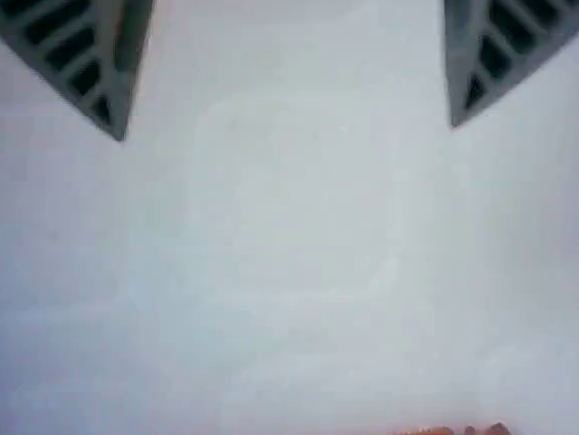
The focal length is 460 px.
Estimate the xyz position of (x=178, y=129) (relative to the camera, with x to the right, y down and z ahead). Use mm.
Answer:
(-55, -43, 224)

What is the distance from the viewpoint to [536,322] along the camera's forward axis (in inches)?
8.43

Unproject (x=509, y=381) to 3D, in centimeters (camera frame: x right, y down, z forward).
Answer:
(10.4, 7.7, 21.7)

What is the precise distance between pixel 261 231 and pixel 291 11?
0.346ft

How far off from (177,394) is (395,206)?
0.143m

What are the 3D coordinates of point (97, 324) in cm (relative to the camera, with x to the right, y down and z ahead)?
(-9.8, 5.4, 23.3)

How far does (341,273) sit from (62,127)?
15.6 cm

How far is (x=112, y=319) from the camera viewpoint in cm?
23.2

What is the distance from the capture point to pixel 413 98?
21.4 centimetres

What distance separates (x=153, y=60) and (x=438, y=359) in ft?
0.655

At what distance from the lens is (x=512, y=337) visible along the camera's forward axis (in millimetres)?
216

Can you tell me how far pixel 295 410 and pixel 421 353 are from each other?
0.222 ft

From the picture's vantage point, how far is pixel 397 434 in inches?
8.75

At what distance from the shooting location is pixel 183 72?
0.222 metres

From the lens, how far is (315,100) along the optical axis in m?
0.218

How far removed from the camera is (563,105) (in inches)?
8.18

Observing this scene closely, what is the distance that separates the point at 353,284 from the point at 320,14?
12.9 centimetres

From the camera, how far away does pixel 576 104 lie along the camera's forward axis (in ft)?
0.680
